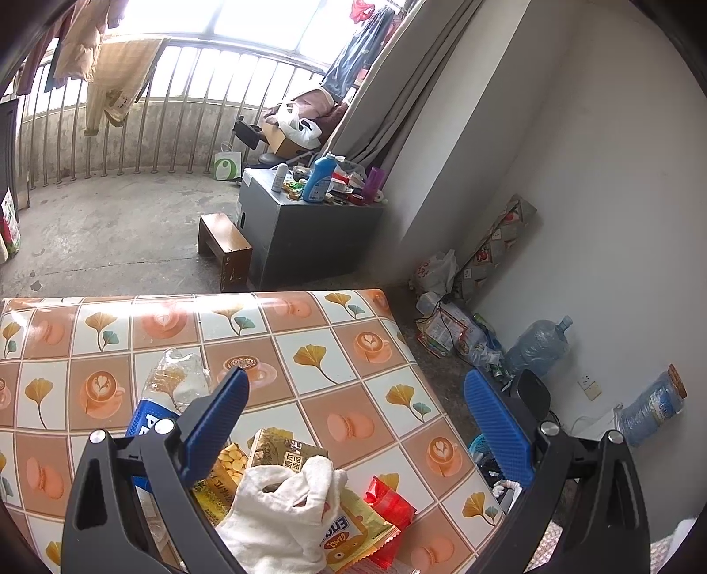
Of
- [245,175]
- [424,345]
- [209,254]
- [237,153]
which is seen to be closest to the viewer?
[245,175]

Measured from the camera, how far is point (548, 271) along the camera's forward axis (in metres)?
1.245

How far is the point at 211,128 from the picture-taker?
155.3cm

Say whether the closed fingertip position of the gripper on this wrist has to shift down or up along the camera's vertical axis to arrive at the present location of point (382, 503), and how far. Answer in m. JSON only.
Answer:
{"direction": "down", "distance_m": 0.178}

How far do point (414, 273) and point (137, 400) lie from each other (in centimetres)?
147.6

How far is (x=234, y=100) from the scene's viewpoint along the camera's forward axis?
58.25 inches

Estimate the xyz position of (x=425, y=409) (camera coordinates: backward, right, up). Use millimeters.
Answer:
(-370, 107, -167)

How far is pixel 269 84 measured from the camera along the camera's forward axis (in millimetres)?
1503

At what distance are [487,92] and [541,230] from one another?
0.819 metres

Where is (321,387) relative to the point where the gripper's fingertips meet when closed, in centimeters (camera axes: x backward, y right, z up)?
(-20.9, -4.1, -8.3)

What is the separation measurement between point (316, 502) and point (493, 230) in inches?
59.79

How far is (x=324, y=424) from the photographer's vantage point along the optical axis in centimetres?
30.1

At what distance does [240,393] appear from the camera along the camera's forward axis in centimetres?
9.6

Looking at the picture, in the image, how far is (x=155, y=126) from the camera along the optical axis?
1.266 m

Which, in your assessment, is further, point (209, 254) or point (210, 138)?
point (210, 138)

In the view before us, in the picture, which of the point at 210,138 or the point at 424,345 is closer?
the point at 424,345

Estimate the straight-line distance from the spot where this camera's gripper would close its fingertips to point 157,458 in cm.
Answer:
9.7

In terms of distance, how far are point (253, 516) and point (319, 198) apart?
0.969 meters

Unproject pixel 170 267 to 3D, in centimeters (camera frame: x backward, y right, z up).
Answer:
(-97.5, -78.8, 12.7)

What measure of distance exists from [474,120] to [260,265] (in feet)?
3.683

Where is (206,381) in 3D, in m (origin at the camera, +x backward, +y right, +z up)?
(-0.277, -0.174, -0.100)

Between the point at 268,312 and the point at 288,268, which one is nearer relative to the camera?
the point at 268,312

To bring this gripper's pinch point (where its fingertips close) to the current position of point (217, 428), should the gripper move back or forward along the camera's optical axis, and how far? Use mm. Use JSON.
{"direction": "back", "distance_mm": 55}

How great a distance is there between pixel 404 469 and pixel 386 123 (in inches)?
55.44

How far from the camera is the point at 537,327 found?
1.168 meters

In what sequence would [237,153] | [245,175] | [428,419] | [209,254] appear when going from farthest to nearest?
[237,153], [209,254], [245,175], [428,419]

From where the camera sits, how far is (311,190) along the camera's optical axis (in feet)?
3.010
